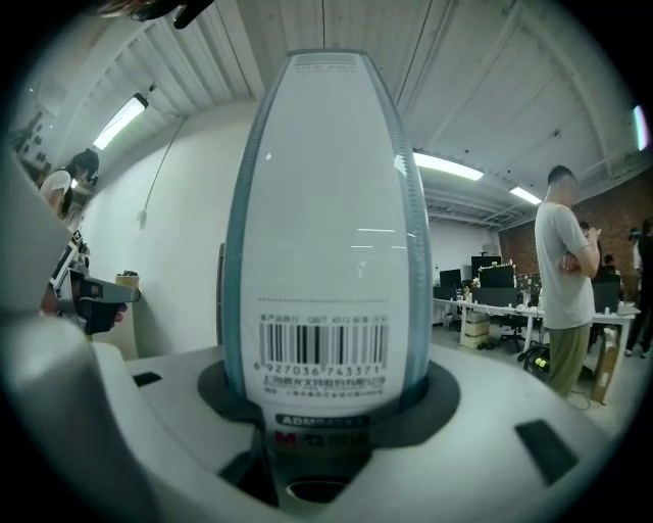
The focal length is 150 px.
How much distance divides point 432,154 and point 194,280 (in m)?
2.286

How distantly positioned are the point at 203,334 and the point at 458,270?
3.454 m

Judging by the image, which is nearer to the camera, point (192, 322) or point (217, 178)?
point (192, 322)

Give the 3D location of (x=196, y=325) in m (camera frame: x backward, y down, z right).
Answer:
(-0.682, 0.373, -0.744)

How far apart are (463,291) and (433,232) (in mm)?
1637

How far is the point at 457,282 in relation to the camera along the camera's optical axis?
88.70 inches

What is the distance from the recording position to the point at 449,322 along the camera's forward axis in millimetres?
2875

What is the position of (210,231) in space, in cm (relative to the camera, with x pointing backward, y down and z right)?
(-74.8, -16.3, -66.2)

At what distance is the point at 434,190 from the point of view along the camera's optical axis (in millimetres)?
2241

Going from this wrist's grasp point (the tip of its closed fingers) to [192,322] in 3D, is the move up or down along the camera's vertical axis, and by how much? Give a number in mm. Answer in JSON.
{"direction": "down", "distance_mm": 307}

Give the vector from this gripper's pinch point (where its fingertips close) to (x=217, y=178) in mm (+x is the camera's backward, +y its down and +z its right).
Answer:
(-686, -575, -689)

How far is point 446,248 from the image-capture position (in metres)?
3.170

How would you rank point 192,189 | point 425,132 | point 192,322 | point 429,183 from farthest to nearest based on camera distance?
point 429,183, point 425,132, point 192,189, point 192,322

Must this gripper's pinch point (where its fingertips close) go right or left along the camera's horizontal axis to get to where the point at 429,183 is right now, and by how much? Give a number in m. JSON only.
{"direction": "right", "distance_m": 1.764}

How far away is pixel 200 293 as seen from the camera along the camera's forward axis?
2.311 ft

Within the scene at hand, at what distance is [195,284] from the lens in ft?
2.331

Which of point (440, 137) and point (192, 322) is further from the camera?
point (440, 137)

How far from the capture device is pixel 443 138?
1.322 metres

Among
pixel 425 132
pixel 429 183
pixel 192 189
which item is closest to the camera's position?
pixel 192 189

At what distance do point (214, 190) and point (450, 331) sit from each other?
13.970ft

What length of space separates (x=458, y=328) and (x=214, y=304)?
421.9cm

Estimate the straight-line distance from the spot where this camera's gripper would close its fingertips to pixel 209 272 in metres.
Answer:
0.881

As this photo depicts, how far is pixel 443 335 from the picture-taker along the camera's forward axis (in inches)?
95.82

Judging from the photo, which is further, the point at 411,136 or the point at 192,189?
the point at 411,136

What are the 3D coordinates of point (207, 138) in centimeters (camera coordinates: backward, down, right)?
(-84.8, -97.5, -95.5)

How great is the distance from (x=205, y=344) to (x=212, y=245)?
0.565 metres

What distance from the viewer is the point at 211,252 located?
732mm
